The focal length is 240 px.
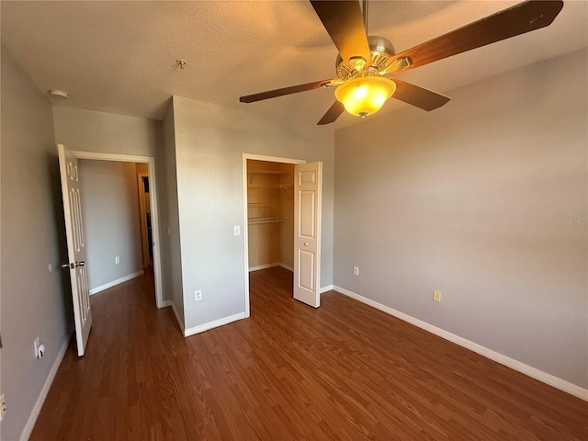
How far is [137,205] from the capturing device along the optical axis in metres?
4.80

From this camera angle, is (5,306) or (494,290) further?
(494,290)

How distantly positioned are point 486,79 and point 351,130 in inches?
62.5

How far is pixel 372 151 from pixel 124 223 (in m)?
4.37

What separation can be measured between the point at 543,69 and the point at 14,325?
410cm

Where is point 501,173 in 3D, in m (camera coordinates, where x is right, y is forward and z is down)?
(1.83, 2.15, -0.42)

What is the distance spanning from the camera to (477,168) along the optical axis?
2.29 m

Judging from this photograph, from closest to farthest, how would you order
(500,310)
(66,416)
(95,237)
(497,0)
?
(497,0), (66,416), (500,310), (95,237)

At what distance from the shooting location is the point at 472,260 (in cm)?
238

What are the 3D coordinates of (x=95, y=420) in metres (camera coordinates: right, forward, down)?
(-1.36, 1.68, 1.37)

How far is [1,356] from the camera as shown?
133 centimetres

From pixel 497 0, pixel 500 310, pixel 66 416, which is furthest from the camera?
pixel 500 310

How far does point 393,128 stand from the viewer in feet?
9.70

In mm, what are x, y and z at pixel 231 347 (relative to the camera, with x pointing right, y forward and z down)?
(-628, 2475, 1289)

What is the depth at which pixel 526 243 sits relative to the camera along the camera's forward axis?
2.05 meters

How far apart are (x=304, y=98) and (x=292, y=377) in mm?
2619

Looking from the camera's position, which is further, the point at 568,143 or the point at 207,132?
the point at 207,132

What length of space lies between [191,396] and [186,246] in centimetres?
133

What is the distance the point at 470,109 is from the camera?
229 cm

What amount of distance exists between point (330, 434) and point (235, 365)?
39.6 inches

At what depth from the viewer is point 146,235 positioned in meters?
5.13

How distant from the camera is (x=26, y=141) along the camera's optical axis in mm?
1845

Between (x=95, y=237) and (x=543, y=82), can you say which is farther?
(x=95, y=237)
